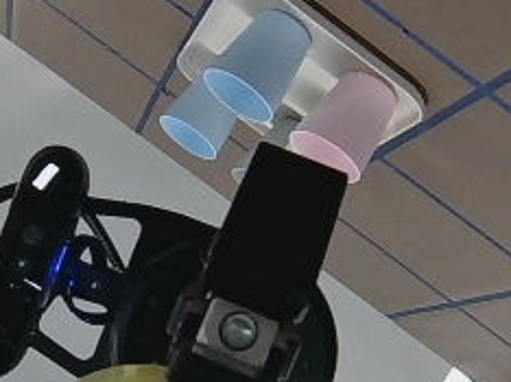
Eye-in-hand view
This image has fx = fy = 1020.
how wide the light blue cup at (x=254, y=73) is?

about 0.065 metres

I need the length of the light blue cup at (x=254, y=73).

about 0.102 metres

